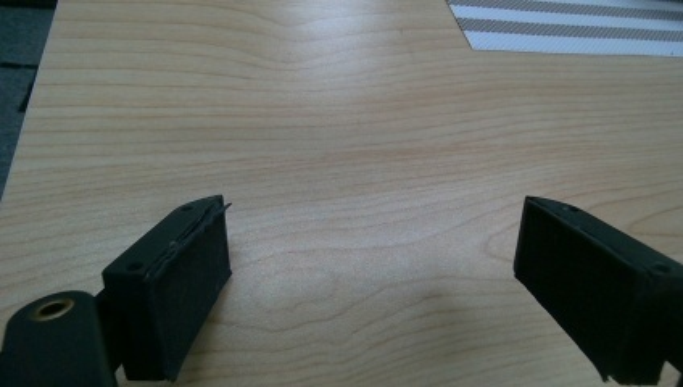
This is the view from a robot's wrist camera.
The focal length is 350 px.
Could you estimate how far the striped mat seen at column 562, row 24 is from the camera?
approx. 20.9cm
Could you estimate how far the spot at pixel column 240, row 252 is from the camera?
approx. 10.8cm
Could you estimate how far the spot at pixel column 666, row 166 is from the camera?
approx. 16.3cm
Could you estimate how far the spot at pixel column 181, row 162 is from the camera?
approx. 11.9cm
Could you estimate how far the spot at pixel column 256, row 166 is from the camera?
approx. 12.4cm
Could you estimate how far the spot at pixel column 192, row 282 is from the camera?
approx. 7.2cm
